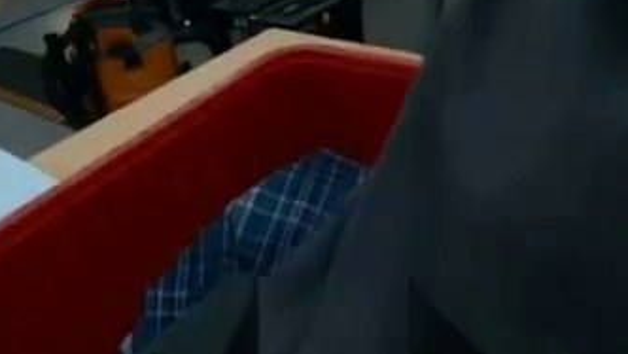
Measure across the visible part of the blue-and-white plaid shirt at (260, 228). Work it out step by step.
Real size ≈ 26.9 cm
Edge pixels: (138, 321), (353, 160)
Apparent size = √((353 − 138)² + (321 − 160)²) = 269 px
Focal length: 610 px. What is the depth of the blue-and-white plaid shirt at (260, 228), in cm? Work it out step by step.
Depth = focal length × real size ÷ apparent size = 610 × 26.9 ÷ 269 = 61.0 cm
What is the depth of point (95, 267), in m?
0.522
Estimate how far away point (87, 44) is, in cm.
284.7
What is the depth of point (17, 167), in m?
0.897
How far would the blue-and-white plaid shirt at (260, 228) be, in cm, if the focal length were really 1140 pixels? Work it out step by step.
Depth = focal length × real size ÷ apparent size = 1140 × 26.9 ÷ 269 = 114.0 cm
